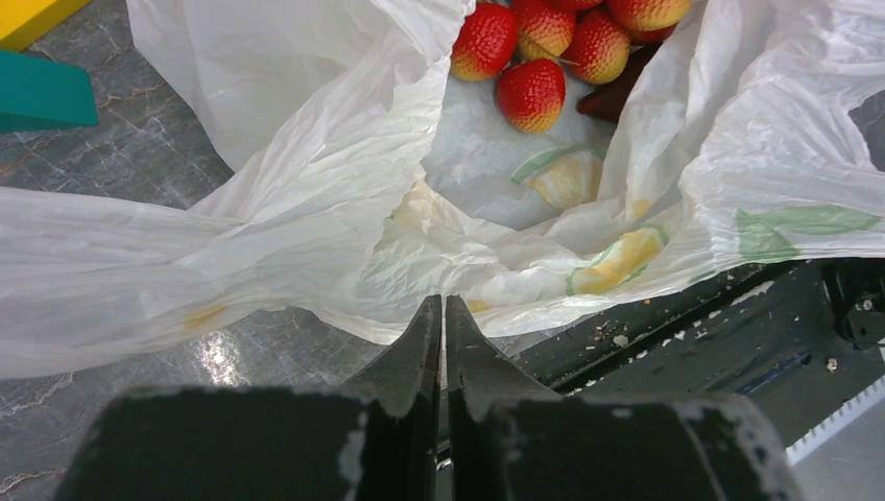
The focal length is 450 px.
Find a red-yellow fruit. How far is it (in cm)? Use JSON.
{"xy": [529, 89], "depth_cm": 23.2}
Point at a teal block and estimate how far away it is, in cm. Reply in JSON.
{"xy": [47, 101], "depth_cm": 18.1}
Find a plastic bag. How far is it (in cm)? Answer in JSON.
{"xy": [742, 182], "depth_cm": 20.0}
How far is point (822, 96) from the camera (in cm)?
19.4
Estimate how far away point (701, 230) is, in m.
0.19
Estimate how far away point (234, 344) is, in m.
0.21
